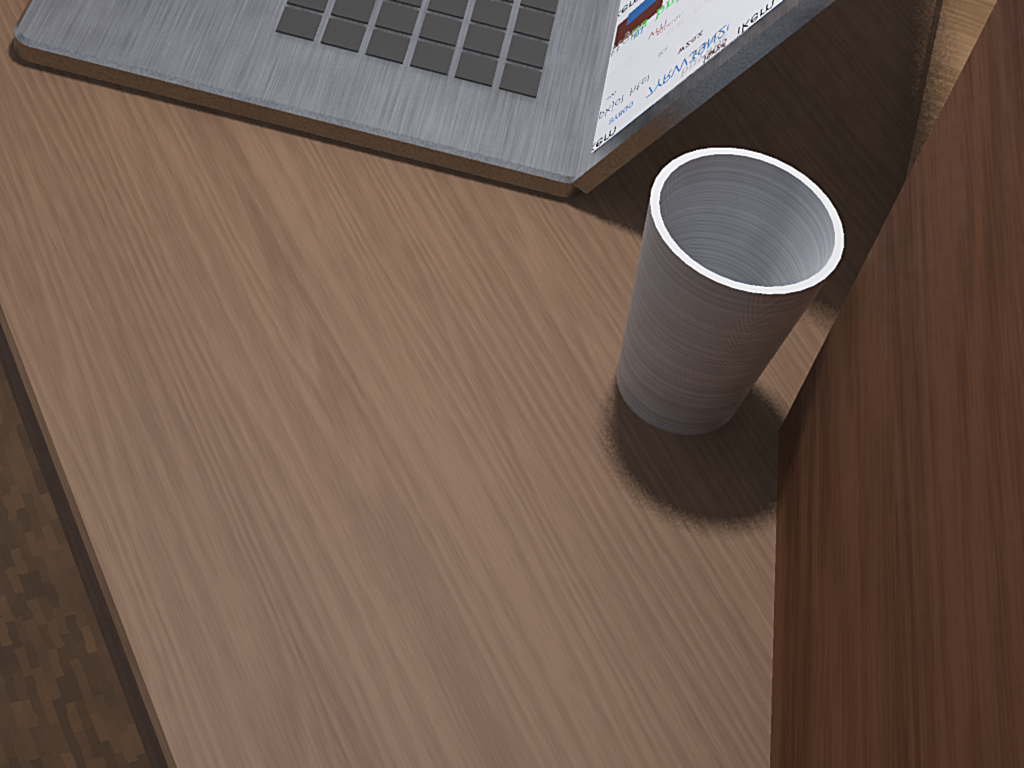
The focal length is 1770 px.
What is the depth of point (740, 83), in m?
0.79
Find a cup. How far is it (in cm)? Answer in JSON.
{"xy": [708, 316], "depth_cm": 59.1}
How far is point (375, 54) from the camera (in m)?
0.73
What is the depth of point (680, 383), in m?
0.62
